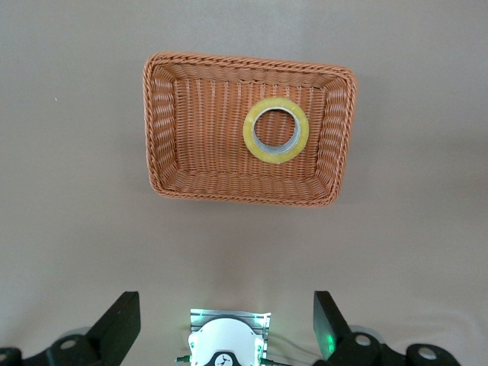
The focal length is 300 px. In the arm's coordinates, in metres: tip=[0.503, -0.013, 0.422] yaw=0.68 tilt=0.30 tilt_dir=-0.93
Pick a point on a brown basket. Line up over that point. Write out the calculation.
Brown basket: pixel (200, 97)
Where the gripper would land: (242, 134)
Gap right in the picture ≈ -0.073 m
Gap up in the picture ≈ 0.068 m
Picture right, in the arm's axes = (cos(yaw), sin(yaw)) = (cos(0.68), sin(0.68)) = (0.778, 0.629)
Picture up, in the arm's axes = (-sin(yaw), cos(yaw)) = (-0.629, 0.778)
Move = gap right * picture right + gap up * picture up = -0.073 * (0.778, 0.629) + 0.068 * (-0.629, 0.778) = (-0.100, 0.007) m
Goal = tip + move = (0.503, -0.013) + (-0.100, 0.007) = (0.403, -0.006) m
Length of the move = sqrt((-0.100)^2 + 0.007^2) = 0.100 m
Lined up to begin with (within 0.02 m)? 0.100 >= 0.02, so no
